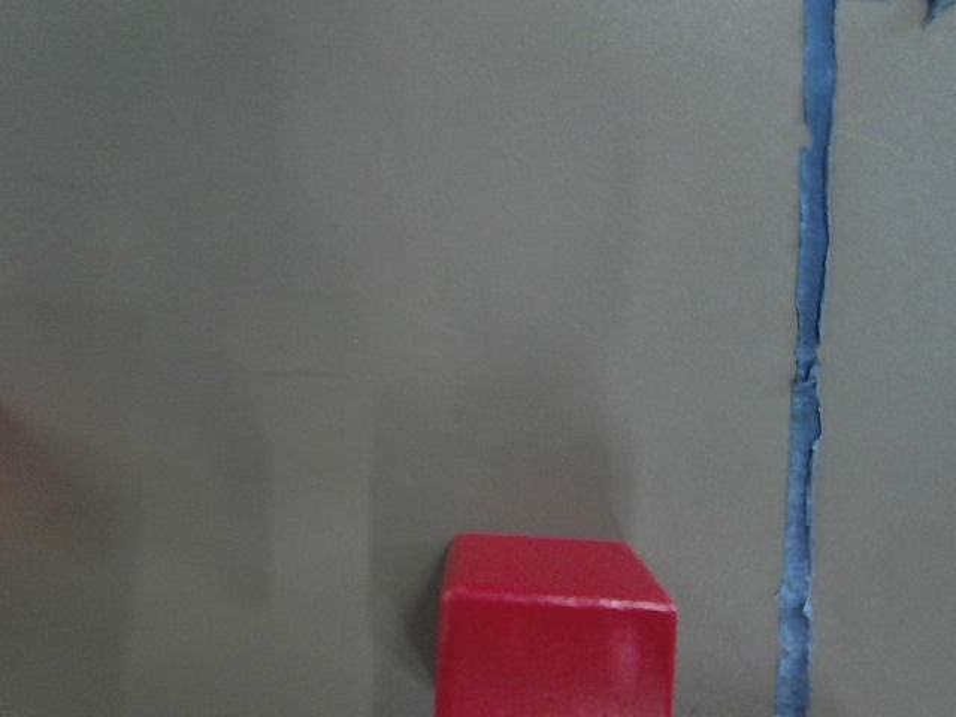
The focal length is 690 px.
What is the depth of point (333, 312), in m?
0.195
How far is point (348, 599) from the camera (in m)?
0.195
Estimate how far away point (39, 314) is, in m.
0.195
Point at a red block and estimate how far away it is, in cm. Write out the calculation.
Pixel: (559, 628)
Edges: (441, 625), (675, 625)
Span in the image = 675 - 441 = 234 px
Physical span ≈ 4.9 cm
Depth = focal length · physical span / span in the image = 690 · 4.9 / 234 = 14.4 cm
